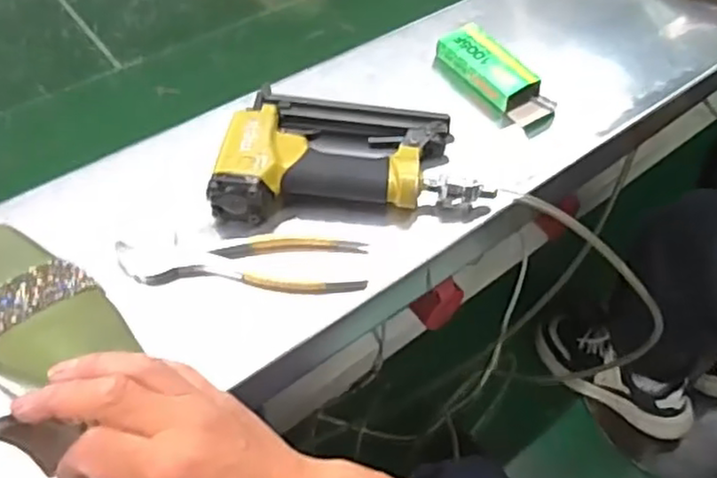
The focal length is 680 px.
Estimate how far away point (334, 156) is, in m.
0.579
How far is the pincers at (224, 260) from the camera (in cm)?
53.9
